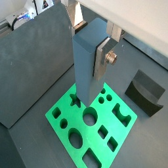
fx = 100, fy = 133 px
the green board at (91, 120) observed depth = 39.5 cm.
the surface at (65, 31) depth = 45.1 cm.
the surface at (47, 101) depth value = 42.6 cm.
